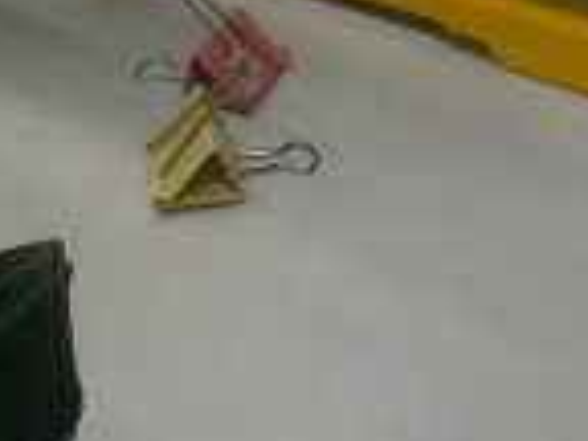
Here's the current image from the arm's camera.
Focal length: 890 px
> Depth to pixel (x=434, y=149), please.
298 mm
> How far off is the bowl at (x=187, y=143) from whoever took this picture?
I don't see any bowl in this image.
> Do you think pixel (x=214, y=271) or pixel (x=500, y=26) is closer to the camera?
pixel (x=214, y=271)
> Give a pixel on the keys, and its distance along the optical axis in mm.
The camera can't see the keys from here.
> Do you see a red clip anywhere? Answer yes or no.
yes
